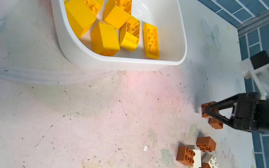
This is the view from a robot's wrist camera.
The soft pink glow seen at (141, 82) is how far from the camera? Reply in plain English.
As far as I can tell, the soft pink glow seen at (141, 82) is 35.3 cm from the camera.
How big is the depth gap between the spot at pixel (232, 67) and the spot at pixel (129, 44)? Reply in plain English.
The difference in camera distance, the spot at pixel (232, 67) minus the spot at pixel (129, 44), is 34.0 cm.
Tell me which of the spot at pixel (134, 108) and the spot at pixel (11, 13) is more distant from the lens. Reply in plain English.
Measured from the camera, the farther of the spot at pixel (134, 108) and the spot at pixel (11, 13) is the spot at pixel (134, 108).
